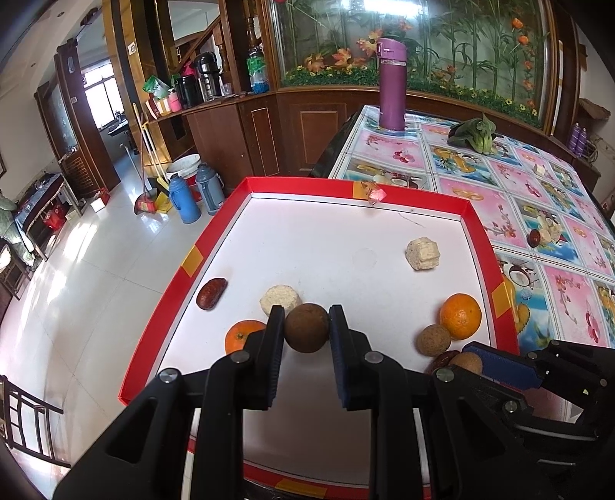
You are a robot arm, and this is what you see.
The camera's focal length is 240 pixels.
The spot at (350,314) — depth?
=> approx. 6.5 inches
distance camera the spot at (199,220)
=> approx. 60.3 inches
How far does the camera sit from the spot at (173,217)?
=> approx. 63.3 inches
